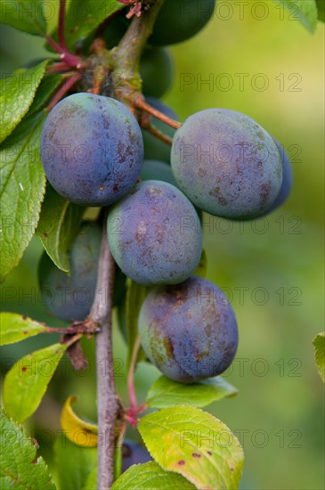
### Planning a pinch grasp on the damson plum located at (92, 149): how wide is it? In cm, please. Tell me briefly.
Probably around 3.0cm.

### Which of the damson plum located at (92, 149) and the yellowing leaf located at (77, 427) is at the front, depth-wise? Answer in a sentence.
The nearer one is the damson plum.

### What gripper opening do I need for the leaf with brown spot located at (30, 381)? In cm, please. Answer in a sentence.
It's about 1.2cm across.

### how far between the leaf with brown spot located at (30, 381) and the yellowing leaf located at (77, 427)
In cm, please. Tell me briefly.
Somewhere around 2.4cm.

